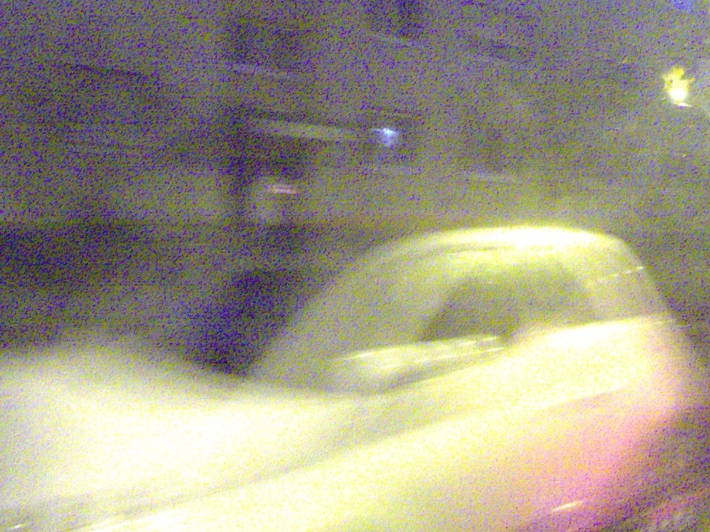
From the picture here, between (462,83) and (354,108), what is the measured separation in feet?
10.9

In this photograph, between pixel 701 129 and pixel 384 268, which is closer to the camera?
pixel 384 268

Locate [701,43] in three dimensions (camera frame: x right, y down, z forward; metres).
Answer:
(11.03, -6.84, 24.30)

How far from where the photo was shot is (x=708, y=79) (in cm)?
2461

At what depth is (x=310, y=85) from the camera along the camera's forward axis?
50.3 feet

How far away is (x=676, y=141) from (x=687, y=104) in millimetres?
1240

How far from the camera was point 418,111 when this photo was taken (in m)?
17.1

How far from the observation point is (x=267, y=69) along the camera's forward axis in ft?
48.7

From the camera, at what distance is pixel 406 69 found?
16.5 m

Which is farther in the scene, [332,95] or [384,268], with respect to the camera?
[332,95]

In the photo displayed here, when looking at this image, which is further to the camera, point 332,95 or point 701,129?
point 701,129

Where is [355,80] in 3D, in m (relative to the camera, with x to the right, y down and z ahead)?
(-0.01, -3.74, 15.68)

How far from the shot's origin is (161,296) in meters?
3.21

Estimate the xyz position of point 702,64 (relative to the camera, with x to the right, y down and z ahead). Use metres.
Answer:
(11.08, -6.23, 24.39)

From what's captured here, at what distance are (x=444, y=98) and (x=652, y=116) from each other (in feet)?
28.4

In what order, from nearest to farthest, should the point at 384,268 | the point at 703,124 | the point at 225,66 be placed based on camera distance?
the point at 384,268, the point at 225,66, the point at 703,124

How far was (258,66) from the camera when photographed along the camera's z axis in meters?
14.7

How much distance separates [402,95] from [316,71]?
7.35 feet

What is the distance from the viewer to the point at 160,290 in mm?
3216

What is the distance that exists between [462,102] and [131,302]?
15.4 m

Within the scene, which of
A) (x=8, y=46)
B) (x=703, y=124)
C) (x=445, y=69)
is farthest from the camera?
(x=703, y=124)

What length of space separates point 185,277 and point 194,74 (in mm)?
10853

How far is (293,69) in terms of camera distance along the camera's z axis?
50.0ft
